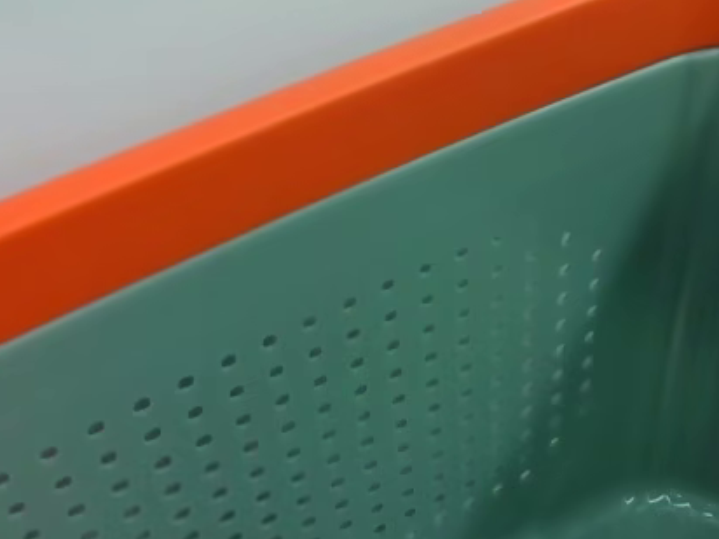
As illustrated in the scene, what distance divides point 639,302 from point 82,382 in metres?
0.164

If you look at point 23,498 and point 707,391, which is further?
point 707,391

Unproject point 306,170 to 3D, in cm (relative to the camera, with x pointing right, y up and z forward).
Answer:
(-1.0, 1.9, 20.9)

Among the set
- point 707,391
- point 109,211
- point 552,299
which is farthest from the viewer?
point 707,391

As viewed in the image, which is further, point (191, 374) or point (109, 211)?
point (191, 374)

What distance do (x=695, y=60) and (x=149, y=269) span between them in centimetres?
13.8

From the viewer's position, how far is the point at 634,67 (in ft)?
0.801

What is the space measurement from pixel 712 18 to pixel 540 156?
0.167 feet

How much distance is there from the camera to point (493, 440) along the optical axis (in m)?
0.310

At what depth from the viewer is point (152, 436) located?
23.6 cm

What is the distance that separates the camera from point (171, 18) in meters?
0.213

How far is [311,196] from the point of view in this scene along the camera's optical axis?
21.4 cm

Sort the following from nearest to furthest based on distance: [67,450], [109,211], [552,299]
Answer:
[109,211], [67,450], [552,299]

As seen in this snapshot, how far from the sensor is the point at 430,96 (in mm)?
217

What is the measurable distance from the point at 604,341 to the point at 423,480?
6.7cm

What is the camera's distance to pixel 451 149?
0.228 meters

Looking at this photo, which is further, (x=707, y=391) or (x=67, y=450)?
(x=707, y=391)

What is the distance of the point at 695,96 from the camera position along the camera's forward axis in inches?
10.21

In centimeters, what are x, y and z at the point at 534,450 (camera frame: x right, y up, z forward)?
(5.4, -5.6, 32.6)

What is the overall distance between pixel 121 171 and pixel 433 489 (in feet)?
0.512

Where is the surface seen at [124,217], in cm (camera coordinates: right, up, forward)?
(-4.2, 0.9, 19.4)

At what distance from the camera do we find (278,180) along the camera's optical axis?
8.15 inches

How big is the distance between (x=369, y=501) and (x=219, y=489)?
5.5 cm
